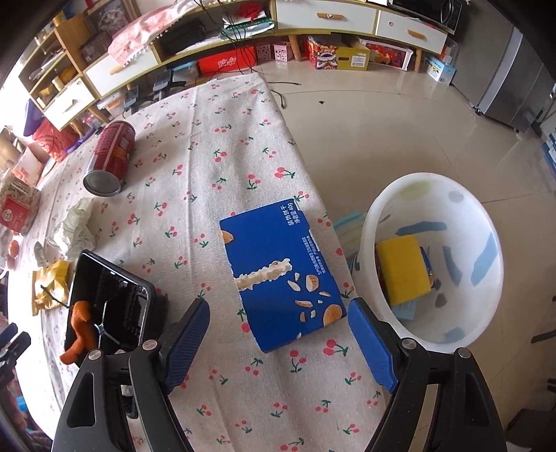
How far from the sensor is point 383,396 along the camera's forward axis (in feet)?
0.400

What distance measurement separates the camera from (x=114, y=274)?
155 millimetres

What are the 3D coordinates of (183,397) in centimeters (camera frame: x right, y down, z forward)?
(-7.5, 12.0, 12.4)

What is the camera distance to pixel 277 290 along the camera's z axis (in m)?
0.127

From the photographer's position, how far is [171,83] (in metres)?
0.674

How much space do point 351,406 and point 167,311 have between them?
6.31 inches

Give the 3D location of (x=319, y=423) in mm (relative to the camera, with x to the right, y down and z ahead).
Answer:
(30, 134, 117)

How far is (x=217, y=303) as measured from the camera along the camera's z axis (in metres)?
0.147

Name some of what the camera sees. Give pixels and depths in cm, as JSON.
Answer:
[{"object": "white bin", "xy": [438, 257], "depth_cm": 27.1}, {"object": "black tray", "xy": [108, 302], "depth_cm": 12.9}, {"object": "blue biscuit box", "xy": [281, 271], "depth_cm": 13.2}]

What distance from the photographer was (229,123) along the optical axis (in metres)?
0.206

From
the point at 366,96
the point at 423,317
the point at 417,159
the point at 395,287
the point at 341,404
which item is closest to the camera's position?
the point at 341,404

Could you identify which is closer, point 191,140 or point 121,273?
point 121,273

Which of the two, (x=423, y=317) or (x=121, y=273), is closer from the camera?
(x=121, y=273)

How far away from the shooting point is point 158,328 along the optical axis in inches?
5.43

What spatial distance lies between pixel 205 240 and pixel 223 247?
0.056 feet

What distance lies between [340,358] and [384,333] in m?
0.073

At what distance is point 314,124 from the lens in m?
0.611
